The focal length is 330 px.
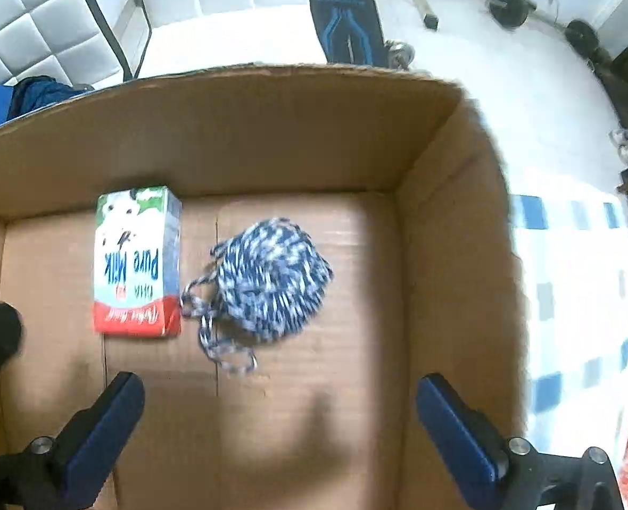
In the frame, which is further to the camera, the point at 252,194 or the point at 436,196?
the point at 252,194

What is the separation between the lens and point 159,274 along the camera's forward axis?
16.2 centimetres

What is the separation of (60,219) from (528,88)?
1842 millimetres

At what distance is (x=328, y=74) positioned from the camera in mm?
119

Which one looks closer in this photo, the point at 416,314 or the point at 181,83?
the point at 181,83

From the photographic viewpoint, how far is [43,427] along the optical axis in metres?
0.15

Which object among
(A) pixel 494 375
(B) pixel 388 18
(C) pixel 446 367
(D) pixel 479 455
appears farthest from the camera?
(B) pixel 388 18

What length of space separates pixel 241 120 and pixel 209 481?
211 millimetres

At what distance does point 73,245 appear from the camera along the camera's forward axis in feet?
0.61

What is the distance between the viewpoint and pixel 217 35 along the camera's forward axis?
61.2cm

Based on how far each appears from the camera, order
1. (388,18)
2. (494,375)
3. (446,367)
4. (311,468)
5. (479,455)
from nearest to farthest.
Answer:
1. (479,455)
2. (494,375)
3. (446,367)
4. (311,468)
5. (388,18)

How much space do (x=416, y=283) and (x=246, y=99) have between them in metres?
0.13

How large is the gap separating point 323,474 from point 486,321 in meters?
0.14

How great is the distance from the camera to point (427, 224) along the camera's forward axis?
16.6 centimetres

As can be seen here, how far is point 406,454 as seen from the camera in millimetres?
173

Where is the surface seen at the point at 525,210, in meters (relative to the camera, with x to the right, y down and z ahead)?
(0.171, -0.038, 0.224)

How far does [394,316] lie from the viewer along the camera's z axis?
19.4 cm

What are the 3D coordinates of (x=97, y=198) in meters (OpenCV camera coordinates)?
(-0.149, -0.043, 0.191)

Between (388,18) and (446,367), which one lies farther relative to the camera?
(388,18)

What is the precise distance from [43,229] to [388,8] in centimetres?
167.0

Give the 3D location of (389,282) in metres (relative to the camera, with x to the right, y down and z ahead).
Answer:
(0.047, 0.016, 0.198)

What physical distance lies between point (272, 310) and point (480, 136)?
117mm

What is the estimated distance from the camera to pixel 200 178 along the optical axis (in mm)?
185
